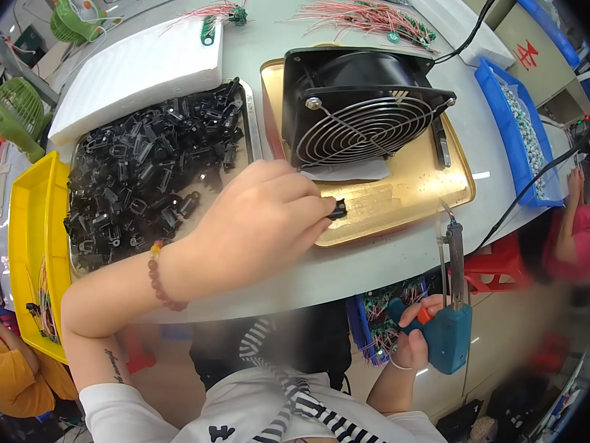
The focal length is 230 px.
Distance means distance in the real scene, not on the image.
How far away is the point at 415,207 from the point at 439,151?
0.295ft

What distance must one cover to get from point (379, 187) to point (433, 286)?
1.094 m

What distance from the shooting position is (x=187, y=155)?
0.247 metres

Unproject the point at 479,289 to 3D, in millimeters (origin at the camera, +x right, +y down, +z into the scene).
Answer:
(1123, 409, 988)

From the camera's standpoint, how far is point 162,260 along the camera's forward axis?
15.2 cm

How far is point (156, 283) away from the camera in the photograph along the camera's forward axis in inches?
5.67

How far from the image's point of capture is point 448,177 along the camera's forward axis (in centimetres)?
23.3

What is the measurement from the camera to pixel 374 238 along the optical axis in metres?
0.280

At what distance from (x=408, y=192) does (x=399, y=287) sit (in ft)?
1.754

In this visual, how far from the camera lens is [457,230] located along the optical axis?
15.3cm

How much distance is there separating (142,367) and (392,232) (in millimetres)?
1336

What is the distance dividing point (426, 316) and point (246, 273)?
0.671 ft

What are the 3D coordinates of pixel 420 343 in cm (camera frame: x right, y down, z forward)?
(14.2, 13.6, 20.0)

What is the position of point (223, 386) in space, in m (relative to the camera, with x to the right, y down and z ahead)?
(-0.125, 0.302, 0.317)

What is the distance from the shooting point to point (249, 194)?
0.442 ft

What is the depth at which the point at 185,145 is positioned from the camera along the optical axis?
25.2 centimetres

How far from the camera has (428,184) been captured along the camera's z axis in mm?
228
